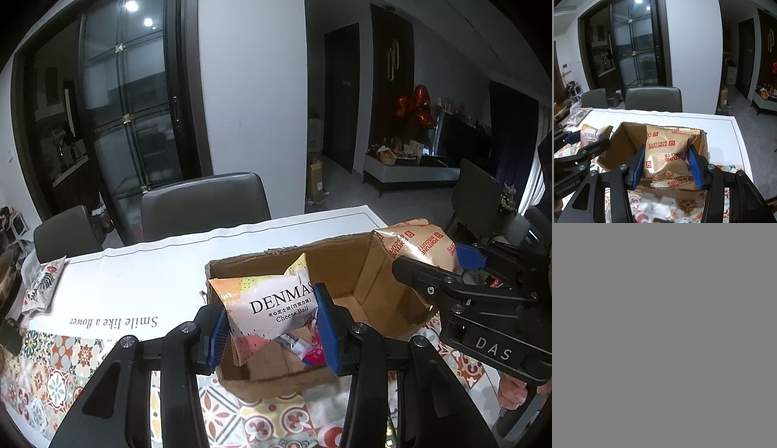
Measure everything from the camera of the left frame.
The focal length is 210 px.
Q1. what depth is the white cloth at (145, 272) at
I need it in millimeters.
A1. About 432 millimeters

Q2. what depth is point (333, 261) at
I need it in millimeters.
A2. About 290 millimeters

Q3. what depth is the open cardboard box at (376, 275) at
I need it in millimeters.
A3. About 289 millimeters

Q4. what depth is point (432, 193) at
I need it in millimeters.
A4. About 2261 millimeters

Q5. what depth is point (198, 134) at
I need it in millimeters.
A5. About 1049 millimeters

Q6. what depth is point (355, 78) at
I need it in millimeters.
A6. About 1935 millimeters

